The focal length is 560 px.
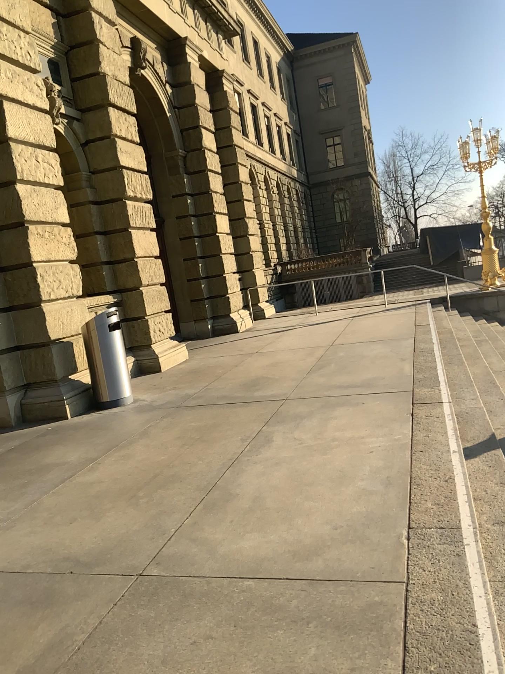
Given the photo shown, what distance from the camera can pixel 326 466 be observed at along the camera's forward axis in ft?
13.3

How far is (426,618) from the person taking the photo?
90.2 inches

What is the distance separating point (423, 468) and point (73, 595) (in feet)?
7.47

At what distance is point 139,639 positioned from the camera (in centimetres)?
241

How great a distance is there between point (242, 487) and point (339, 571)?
4.17 feet

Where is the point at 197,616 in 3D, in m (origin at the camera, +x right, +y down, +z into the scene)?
(-0.24, 1.29, 2.52)

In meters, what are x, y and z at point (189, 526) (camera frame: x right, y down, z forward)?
(-0.38, 1.20, 3.40)

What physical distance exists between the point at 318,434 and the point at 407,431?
29.1 inches

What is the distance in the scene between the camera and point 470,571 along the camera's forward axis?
256cm

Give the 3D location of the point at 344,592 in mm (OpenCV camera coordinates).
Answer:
(425, 1195, 2539)

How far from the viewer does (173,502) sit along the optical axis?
3797 millimetres

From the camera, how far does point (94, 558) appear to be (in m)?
3.18

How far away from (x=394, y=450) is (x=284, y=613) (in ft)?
6.54

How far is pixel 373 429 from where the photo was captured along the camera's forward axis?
15.4 feet

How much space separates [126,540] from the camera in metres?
3.35

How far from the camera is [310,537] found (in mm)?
3074
